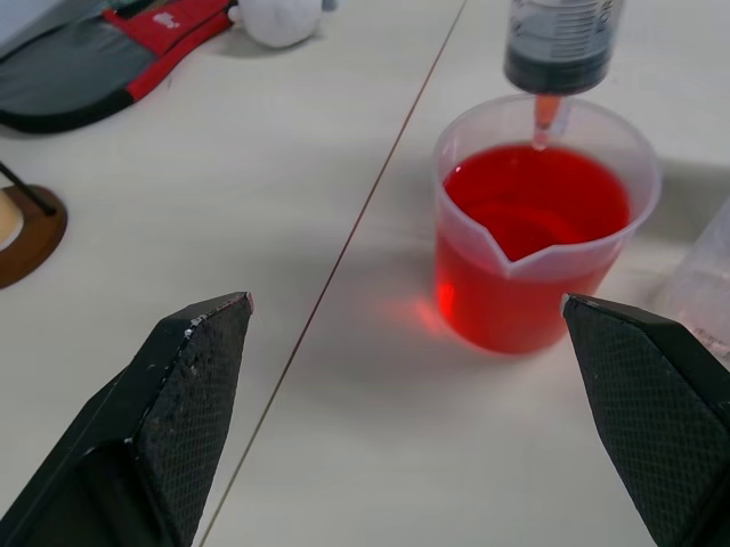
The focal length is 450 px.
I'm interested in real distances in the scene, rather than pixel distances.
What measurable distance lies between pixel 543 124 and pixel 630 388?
0.161m

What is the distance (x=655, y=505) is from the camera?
0.069 metres

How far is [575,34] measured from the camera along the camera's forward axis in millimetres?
150

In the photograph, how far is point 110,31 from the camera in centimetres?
45.5

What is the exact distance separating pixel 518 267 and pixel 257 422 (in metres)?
0.157

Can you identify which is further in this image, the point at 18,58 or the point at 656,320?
the point at 18,58

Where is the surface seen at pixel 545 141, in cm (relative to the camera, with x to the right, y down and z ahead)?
(8.6, -6.3, 21.2)

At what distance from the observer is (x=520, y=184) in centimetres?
22.8

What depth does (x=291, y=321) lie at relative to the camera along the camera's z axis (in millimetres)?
272

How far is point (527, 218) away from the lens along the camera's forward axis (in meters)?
0.237

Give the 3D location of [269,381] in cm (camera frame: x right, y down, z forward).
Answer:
(-5.3, 6.0, 25.2)

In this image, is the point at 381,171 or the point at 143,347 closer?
the point at 143,347

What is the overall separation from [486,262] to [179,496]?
14.3cm

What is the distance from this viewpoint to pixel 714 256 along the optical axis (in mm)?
216

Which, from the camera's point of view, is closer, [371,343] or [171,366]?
[171,366]

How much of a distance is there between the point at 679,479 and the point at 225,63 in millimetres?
478

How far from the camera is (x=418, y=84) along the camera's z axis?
0.392 m

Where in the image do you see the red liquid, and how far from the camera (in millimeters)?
(536, 210), 234 millimeters
